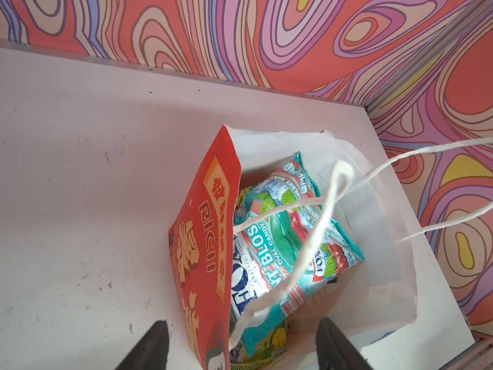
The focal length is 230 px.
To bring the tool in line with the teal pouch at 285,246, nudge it right.
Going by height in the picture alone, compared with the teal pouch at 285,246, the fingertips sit lower.
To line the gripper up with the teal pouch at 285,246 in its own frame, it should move 4.4 cm to the right and 3.8 cm down.
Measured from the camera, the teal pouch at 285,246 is 20.7 cm away.
